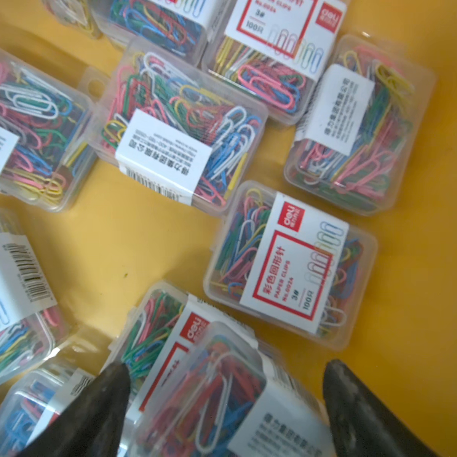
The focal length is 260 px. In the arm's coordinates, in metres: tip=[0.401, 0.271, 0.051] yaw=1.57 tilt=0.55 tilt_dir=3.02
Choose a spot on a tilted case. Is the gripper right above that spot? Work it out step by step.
Tilted case: pixel (224, 400)
Going straight down, the gripper lands at: (226, 373)
Error right in the image ≈ -0.001 m
Error up in the image ≈ -0.002 m
Image right, in the arm's axes = (cos(yaw), sin(yaw)) = (cos(1.57), sin(1.57)) = (0.001, 1.000)
Image up, in the arm's axes = (-sin(yaw), cos(yaw)) = (-1.000, 0.001)
Move = error right * image right + error up * image up = -0.001 * (0.001, 1.000) + (-0.002) * (-1.000, 0.001) = (0.002, -0.001) m
New position = tip + move = (0.401, 0.271) + (0.002, -0.001) = (0.403, 0.270) m
Distance to move = sqrt(0.002^2 + (-0.001)^2) = 0.002 m
Lined up (within 0.02 m)? 0.002 < 0.02, so yes
